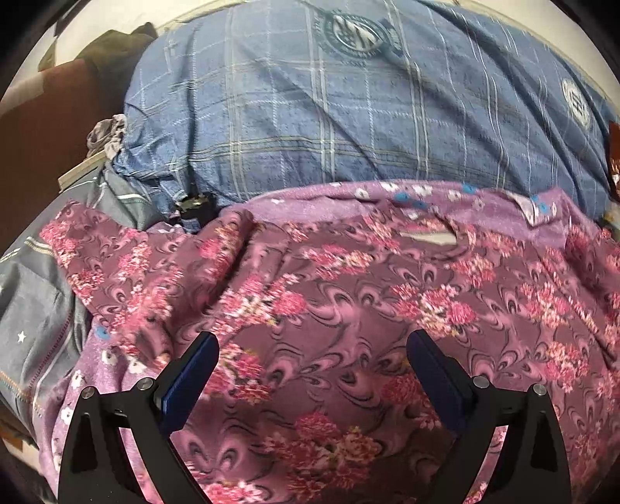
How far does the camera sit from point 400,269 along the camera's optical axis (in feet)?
0.770

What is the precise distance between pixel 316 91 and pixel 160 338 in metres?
0.344

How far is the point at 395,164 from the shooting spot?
0.944 ft

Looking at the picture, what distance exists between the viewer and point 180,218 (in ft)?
1.099

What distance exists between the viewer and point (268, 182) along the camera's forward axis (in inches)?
12.50

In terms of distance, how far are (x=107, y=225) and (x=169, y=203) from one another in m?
0.112

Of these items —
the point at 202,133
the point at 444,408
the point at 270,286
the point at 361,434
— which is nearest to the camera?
the point at 444,408

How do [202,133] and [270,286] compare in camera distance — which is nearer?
[270,286]

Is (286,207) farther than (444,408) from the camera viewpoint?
Yes

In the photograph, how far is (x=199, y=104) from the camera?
0.950 feet

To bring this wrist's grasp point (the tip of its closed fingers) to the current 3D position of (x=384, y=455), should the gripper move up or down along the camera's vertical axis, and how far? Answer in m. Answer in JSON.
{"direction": "down", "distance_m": 0.082}

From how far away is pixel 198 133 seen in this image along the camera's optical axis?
0.306m

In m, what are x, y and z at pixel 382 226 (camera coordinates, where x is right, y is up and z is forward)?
(0.084, 0.045, 0.285)

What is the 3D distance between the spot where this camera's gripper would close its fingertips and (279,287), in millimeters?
107

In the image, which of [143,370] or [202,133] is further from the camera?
[202,133]

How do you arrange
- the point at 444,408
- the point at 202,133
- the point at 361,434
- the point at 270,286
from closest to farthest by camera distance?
the point at 444,408
the point at 361,434
the point at 270,286
the point at 202,133

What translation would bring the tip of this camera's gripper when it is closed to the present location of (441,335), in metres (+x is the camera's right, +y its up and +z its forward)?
(0.101, -0.022, 0.038)

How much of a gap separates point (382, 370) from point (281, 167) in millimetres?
272

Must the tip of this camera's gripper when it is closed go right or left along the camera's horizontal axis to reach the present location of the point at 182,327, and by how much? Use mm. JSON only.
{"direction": "left", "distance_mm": 120}

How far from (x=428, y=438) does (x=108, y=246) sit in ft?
1.361

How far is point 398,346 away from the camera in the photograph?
16.8 cm

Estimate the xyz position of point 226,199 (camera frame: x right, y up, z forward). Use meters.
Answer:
(-0.126, 0.095, 0.333)

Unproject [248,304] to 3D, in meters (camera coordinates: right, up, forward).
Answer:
(-0.060, -0.037, 0.219)

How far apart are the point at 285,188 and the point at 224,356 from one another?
0.228 metres

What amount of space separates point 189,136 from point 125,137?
0.158 m

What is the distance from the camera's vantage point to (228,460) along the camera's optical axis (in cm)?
11.1

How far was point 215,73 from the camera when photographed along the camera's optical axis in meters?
0.270
